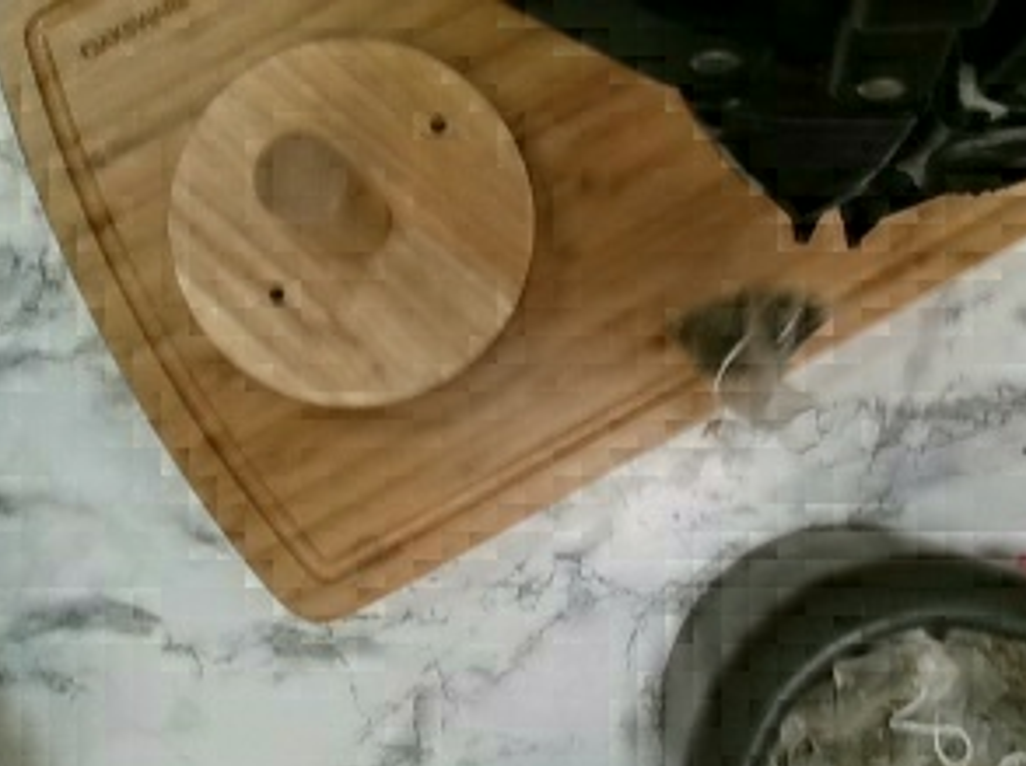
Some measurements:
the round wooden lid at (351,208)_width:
14.1 centimeters
